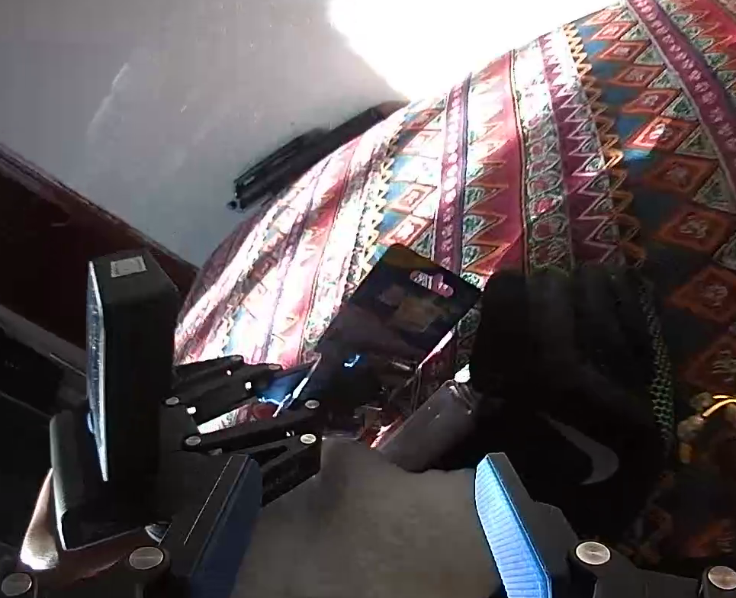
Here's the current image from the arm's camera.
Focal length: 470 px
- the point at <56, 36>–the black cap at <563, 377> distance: 84.9cm.
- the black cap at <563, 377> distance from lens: 19.6cm.
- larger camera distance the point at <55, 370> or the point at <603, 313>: The point at <55, 370>.
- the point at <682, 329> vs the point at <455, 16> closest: The point at <682, 329>.
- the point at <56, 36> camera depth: 55.8cm.
